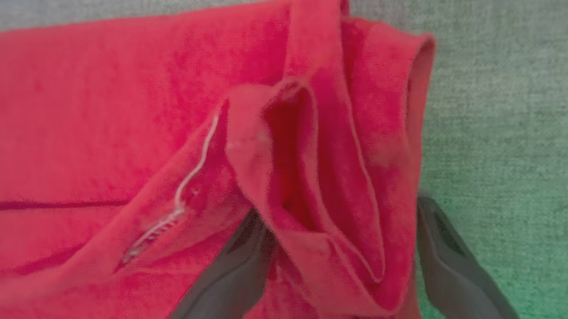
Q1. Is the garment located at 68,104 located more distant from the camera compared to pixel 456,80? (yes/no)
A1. yes

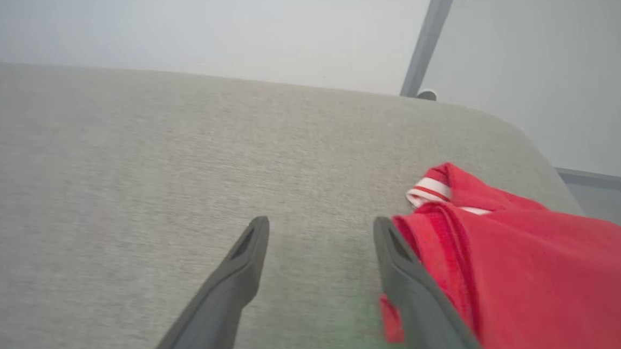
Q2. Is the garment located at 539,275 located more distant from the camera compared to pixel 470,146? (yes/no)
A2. no

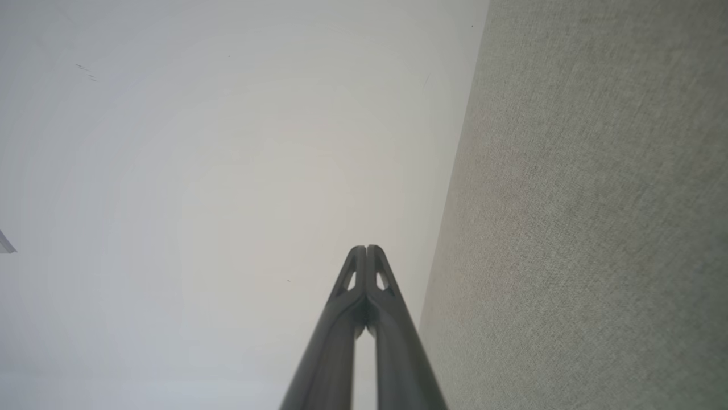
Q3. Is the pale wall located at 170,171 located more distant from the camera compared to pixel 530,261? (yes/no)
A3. yes

